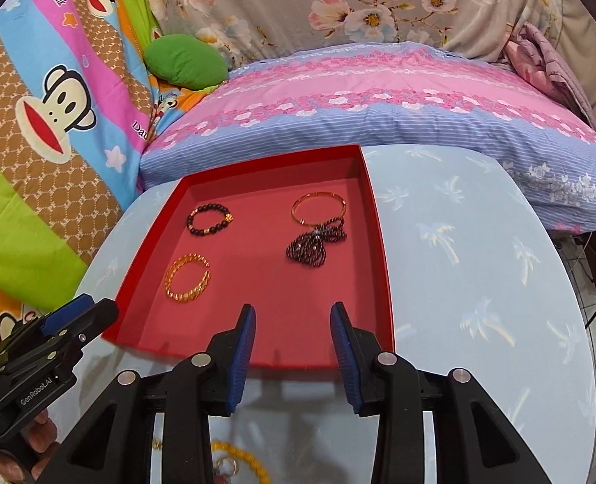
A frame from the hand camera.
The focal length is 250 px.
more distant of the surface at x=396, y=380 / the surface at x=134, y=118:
surface at x=134, y=118
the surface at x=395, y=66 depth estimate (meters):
0.589
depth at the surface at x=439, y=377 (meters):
0.070
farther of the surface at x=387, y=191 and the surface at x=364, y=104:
surface at x=364, y=104
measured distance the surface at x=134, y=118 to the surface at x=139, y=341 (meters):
0.541
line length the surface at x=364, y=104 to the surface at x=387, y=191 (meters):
0.211
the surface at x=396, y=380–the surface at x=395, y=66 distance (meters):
0.819
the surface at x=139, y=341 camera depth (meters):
0.212
